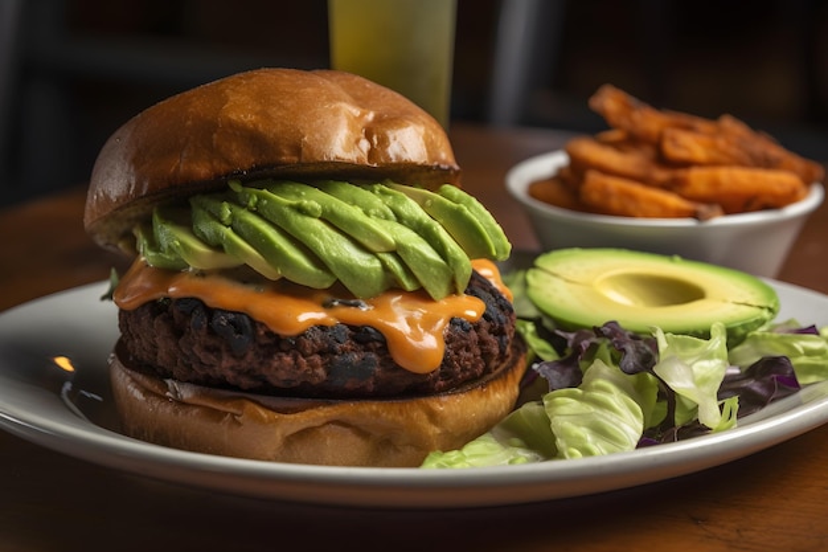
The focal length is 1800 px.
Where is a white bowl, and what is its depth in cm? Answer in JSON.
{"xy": [665, 233], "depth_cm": 67.4}
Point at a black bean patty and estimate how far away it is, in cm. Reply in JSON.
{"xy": [306, 352], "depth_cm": 48.6}
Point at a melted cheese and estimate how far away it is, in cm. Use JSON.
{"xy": [319, 306], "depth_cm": 49.2}
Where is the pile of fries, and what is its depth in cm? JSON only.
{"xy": [675, 164], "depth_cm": 70.6}
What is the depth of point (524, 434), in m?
0.511
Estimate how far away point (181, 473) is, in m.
0.443
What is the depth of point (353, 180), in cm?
51.8
